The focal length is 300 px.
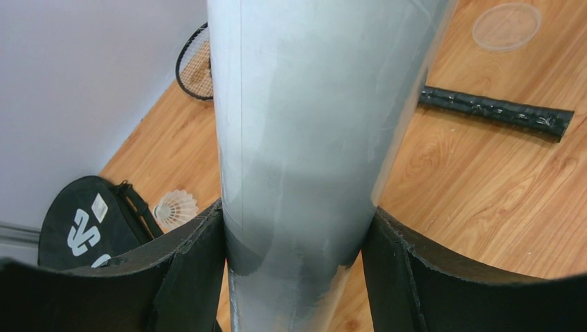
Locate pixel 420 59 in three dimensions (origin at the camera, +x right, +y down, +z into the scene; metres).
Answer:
(0.029, -0.026, 0.071)

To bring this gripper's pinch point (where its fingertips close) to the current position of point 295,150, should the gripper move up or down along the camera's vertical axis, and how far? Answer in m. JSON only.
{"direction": "up", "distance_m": 0.022}

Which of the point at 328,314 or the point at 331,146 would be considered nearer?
the point at 331,146

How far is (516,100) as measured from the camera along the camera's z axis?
0.31m

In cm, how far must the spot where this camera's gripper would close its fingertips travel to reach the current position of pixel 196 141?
43.0

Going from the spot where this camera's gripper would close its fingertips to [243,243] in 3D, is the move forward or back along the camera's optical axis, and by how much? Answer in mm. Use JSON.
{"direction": "back", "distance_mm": 40}

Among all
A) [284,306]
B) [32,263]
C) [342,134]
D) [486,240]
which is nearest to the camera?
[342,134]

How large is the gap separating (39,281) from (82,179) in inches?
29.01

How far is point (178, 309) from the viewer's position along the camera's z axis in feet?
0.26

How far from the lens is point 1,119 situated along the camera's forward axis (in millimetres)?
524

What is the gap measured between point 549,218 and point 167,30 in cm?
69.2

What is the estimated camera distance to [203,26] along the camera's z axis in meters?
0.64

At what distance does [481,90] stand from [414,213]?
0.526 feet

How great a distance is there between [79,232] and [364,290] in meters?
0.57

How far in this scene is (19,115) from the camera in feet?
1.76

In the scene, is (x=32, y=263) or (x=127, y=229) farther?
(x=32, y=263)

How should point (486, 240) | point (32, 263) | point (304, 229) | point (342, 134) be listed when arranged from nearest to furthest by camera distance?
point (342, 134), point (304, 229), point (486, 240), point (32, 263)

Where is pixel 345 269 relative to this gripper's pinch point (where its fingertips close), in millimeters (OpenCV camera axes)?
(21, 24, -27)

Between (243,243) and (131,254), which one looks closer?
(131,254)

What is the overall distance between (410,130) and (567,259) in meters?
0.19

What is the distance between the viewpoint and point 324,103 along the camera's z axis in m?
0.07

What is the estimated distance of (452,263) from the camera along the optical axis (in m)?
0.08

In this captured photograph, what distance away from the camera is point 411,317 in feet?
0.26

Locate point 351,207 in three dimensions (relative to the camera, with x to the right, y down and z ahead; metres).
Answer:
(0.017, 0.012, 0.095)

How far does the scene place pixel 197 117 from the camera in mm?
558

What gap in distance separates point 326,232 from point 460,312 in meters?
0.05

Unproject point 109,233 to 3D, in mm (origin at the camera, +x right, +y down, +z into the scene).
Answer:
(-344, 117, 536)
